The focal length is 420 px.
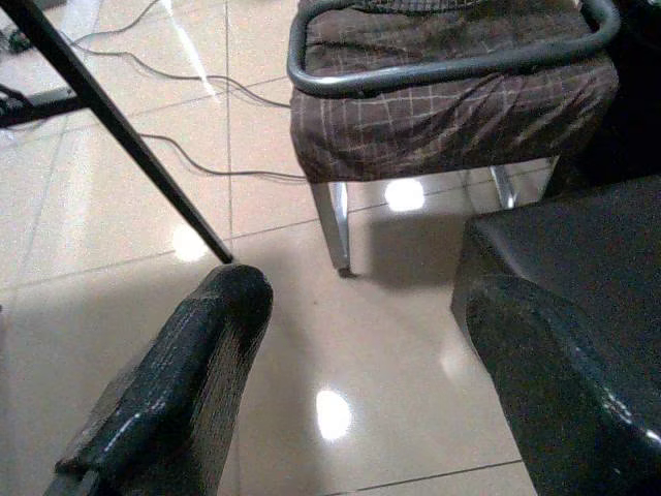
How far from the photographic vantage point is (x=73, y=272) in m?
0.995

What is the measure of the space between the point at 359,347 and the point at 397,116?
466 millimetres

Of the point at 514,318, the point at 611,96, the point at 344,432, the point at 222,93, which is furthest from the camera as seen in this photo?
the point at 222,93

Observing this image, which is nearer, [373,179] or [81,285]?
[373,179]

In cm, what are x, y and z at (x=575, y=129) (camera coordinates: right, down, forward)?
(30.7, -15.2, 53.3)

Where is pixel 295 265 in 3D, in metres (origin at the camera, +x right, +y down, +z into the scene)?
(-0.087, 0.037, 0.920)

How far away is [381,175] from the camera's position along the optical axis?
600mm

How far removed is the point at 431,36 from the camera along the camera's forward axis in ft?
1.814

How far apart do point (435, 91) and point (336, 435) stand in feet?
1.943

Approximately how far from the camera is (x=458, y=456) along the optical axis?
70.1 cm

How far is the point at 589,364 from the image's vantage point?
0.208 ft

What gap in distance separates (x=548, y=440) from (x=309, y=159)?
0.540m

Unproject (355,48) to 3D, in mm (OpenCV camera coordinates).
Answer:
(27, -270, 563)

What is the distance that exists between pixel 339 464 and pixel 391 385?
0.164 metres

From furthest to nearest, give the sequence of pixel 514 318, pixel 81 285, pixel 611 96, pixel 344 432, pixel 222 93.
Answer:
pixel 222 93
pixel 81 285
pixel 344 432
pixel 611 96
pixel 514 318

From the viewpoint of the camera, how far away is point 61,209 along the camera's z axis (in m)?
1.093

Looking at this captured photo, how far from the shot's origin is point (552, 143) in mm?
552

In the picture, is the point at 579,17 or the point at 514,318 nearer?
the point at 514,318

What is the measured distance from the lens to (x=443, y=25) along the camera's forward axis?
559 millimetres

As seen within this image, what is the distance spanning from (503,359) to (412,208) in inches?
34.36

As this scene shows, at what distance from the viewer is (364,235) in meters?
0.929

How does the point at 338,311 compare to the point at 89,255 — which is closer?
the point at 338,311
